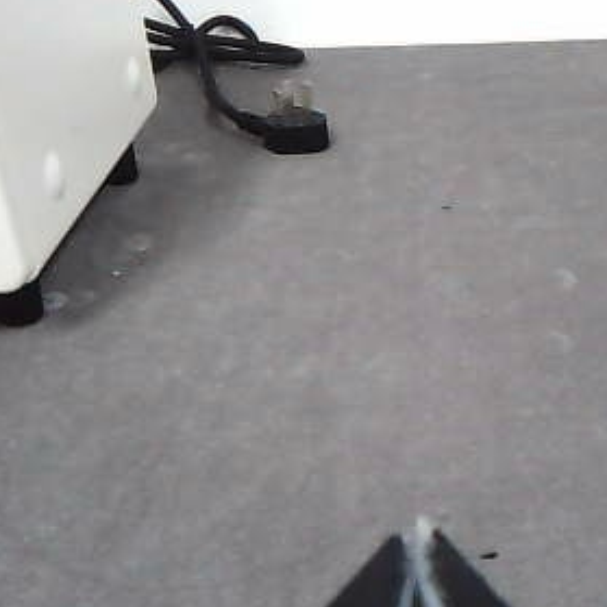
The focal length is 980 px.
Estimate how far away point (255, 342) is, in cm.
39.1
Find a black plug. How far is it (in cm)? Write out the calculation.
Location: (299, 129)
Edges: (264, 117), (327, 117)
Span in pixels = 327 − 264 = 63 px
Actual span ≈ 3.7 cm
Depth = focal length × actual span / span in pixels = 980 × 3.7 / 63 = 57.6 cm
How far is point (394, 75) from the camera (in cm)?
67.5
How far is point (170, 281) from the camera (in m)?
0.43
